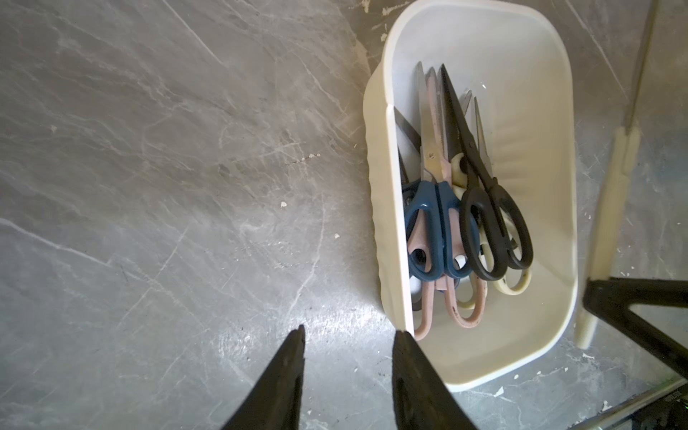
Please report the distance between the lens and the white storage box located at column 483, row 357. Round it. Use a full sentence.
The white storage box located at column 483, row 357 has a depth from the camera of 18 centimeters.

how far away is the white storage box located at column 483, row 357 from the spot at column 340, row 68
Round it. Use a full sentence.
A string stretched from the spot at column 340, row 68 to the white storage box located at column 483, row 357 would measure 24 centimeters.

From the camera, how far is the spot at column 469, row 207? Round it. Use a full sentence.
The distance between the camera and the spot at column 469, row 207 comes out to 19 centimeters.

